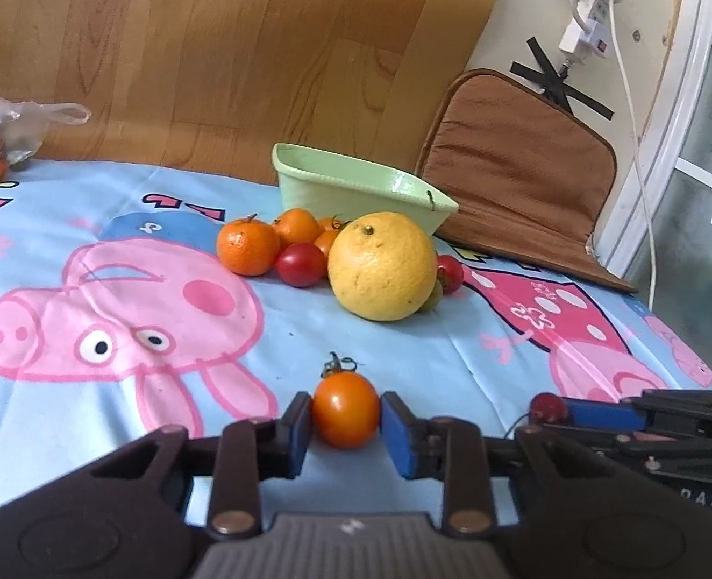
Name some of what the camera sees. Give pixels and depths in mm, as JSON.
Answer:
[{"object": "basin", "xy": [358, 192], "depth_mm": 315}, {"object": "bedsheet", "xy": [46, 423], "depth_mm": 112}, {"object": "cushion", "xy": [519, 176], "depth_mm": 547}, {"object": "orange tomato", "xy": [346, 411], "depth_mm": 141}, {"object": "big citrus", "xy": [382, 265], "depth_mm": 214}]

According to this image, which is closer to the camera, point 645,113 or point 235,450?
point 235,450

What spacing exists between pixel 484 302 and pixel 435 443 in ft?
0.725

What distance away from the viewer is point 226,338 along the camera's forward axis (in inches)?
7.44

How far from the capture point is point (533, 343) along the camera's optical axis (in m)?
0.275

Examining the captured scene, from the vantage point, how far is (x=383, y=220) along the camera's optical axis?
8.77 inches

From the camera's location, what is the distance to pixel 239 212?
336 mm

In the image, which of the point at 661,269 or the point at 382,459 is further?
the point at 661,269

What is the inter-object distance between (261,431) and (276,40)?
44.8 cm

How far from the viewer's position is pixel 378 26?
40.5 centimetres

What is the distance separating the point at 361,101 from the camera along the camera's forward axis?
1.547ft

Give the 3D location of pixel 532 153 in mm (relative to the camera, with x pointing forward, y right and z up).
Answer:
(530, 260, 203)

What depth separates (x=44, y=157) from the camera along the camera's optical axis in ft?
1.143

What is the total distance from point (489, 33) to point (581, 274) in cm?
34.5

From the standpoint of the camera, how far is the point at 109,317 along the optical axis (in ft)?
0.562

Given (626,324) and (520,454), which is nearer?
(520,454)

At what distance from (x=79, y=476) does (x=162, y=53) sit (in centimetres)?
48.4

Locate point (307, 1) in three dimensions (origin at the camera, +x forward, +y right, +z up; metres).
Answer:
(0.373, -0.054, 0.333)
